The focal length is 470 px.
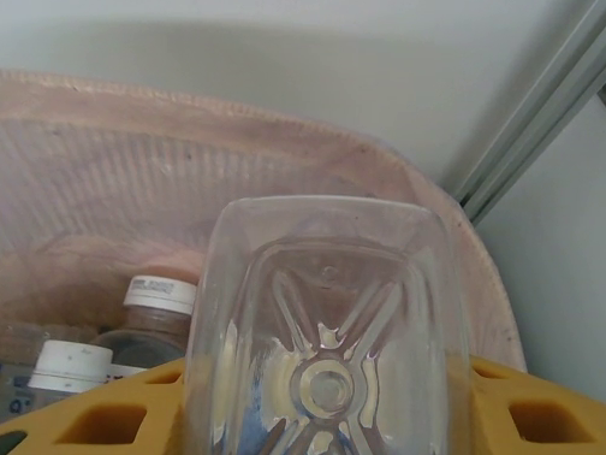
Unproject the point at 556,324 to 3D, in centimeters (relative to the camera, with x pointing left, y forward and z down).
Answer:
(-29.7, 54.7, 11.3)

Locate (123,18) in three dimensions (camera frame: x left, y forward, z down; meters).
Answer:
(0.121, 0.315, -0.140)

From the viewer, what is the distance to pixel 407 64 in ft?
1.301

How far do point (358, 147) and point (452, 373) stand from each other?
10.4 cm

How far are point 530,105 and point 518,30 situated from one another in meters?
0.065

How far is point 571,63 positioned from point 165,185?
343 millimetres

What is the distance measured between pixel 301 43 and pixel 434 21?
10.6 centimetres

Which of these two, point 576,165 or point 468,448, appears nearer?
point 468,448

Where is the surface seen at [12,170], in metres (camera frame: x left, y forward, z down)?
(0.114, 0.189, -0.023)

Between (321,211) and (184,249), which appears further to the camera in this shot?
(184,249)

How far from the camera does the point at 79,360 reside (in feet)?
0.695

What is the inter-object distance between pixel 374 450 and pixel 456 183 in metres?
0.496

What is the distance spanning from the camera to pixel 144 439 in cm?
6.5

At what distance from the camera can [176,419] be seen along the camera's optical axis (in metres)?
0.071

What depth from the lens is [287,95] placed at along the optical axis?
408 millimetres

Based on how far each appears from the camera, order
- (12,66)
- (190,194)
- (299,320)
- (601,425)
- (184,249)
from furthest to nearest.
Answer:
1. (12,66)
2. (184,249)
3. (190,194)
4. (299,320)
5. (601,425)

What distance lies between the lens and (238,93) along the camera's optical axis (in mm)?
395

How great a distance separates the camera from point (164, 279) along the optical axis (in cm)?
26.0

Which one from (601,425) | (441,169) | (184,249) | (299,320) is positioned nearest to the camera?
(601,425)

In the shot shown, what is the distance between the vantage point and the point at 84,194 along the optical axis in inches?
7.96

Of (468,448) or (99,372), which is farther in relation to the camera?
(99,372)

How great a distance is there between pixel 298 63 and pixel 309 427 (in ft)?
1.102

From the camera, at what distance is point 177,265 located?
248 mm
